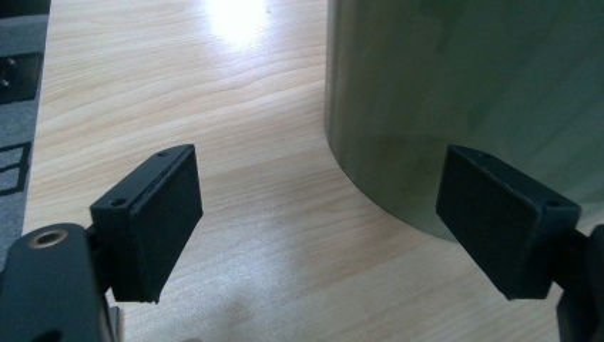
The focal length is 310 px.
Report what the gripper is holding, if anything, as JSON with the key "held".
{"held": null}
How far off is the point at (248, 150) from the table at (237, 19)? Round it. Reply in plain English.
The 3D distance between the table at (237, 19) and the point at (248, 150) comes to 15 cm.
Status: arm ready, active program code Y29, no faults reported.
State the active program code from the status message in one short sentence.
The active program code is Y29.
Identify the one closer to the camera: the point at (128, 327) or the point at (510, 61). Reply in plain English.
Comparing the point at (128, 327) with the point at (510, 61), the nearer to the camera is the point at (510, 61).
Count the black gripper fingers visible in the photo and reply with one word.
Two
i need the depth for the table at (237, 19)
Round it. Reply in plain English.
The distance from the camera to the table at (237, 19) is 27 cm.
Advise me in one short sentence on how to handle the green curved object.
Approach it slowly and grip it gently but firmly, since its surface looks smooth and could slip.
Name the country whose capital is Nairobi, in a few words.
Kenya, in East Africa
